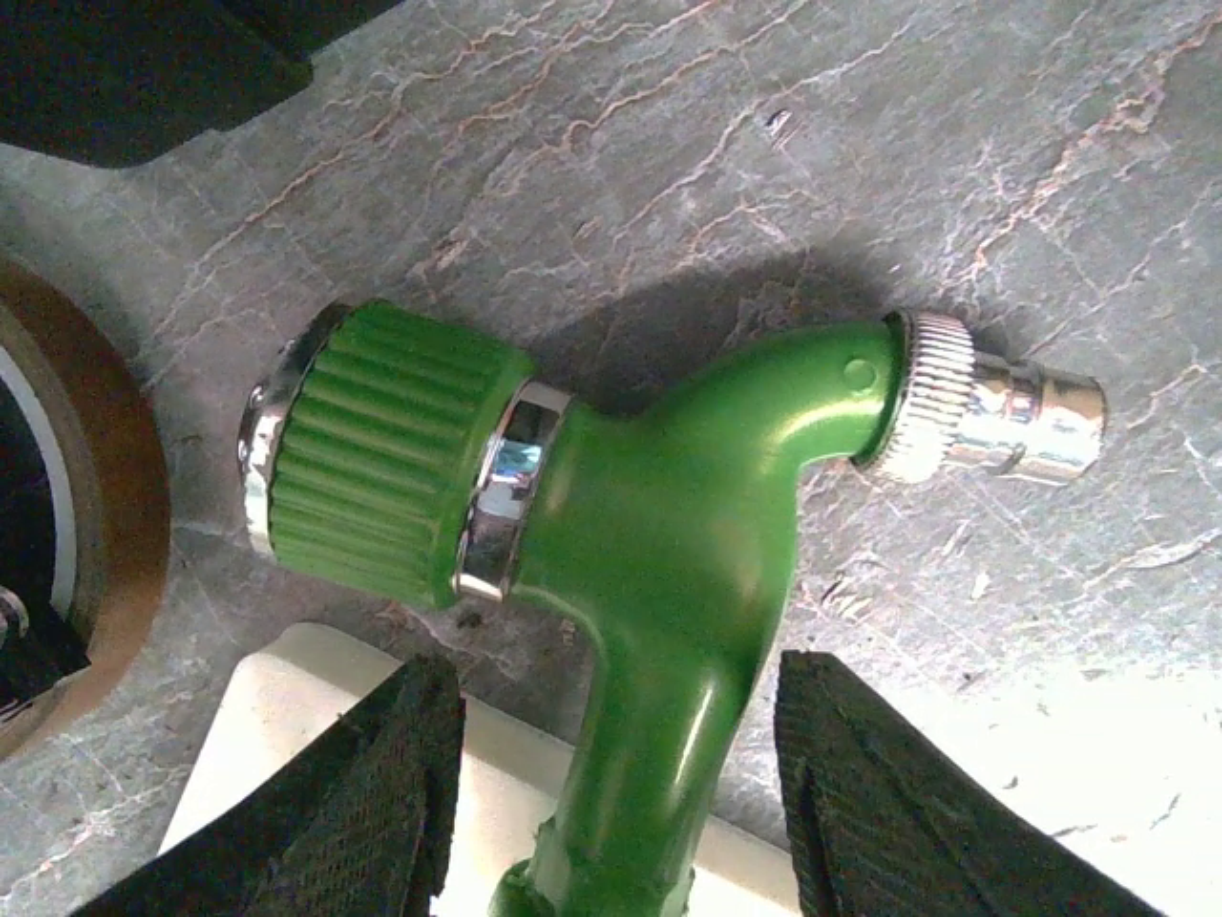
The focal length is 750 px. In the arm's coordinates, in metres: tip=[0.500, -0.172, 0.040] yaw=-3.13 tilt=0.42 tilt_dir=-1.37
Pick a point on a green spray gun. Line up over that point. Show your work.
Green spray gun: at (669, 518)
Going straight down, the gripper lands at: (628, 728)
Offset right in the picture: about 0.005 m
Offset up in the picture: about 0.027 m
Picture right, in the arm's axes = (cos(yaw), sin(yaw)) = (cos(-3.13), sin(-3.13)) = (-1.000, -0.012)
Picture up, in the arm's axes = (-sin(yaw), cos(yaw)) = (0.012, -1.000)
Move = offset right * picture right + offset up * picture up = 0.005 * (-1.000, -0.012) + 0.027 * (0.012, -1.000) = (-0.005, -0.027) m
New position = tip + move = (0.500, -0.172) + (-0.005, -0.027) = (0.495, -0.199) m
Length of the move = sqrt((-0.005)^2 + (-0.027)^2) = 0.027 m
Already lined up (within 0.02 m)? 0.027 >= 0.02, so no
